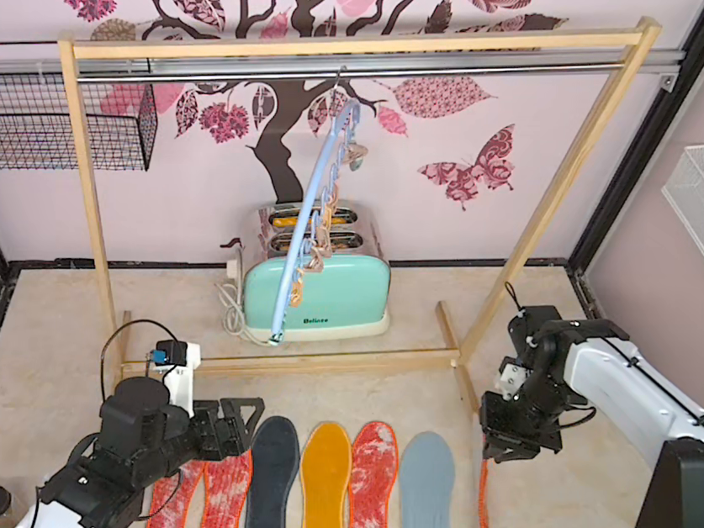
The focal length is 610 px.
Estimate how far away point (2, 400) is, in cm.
104.7
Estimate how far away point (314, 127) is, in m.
1.06
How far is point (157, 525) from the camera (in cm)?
89.3
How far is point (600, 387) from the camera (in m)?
0.61
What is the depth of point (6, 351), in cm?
111.7
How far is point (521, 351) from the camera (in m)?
0.78
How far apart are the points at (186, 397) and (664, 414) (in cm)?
47.4
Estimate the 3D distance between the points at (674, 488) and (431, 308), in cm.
71.4
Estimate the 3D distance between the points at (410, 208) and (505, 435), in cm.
55.2
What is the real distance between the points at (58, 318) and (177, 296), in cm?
23.4
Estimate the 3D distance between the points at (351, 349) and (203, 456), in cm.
46.7
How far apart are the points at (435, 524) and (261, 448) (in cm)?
28.4
